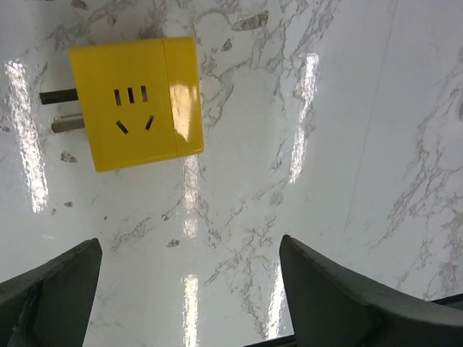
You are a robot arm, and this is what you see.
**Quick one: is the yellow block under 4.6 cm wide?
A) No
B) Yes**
A

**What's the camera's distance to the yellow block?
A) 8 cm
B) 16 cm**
B

